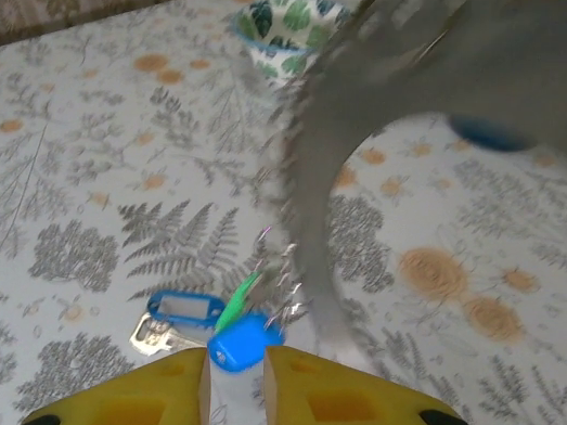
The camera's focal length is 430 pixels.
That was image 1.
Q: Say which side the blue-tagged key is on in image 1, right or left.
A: Left.
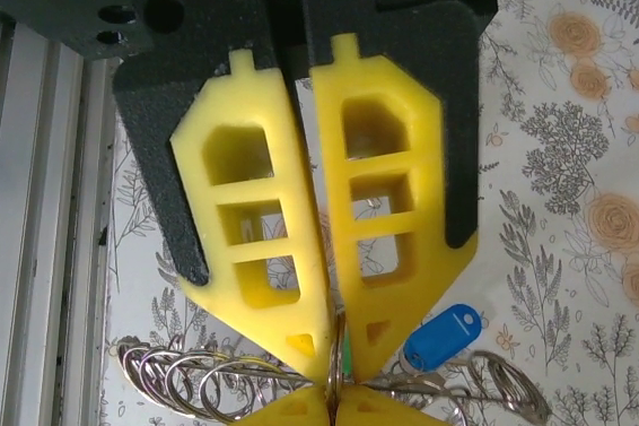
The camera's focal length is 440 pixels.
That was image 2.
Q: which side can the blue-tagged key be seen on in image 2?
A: Right.
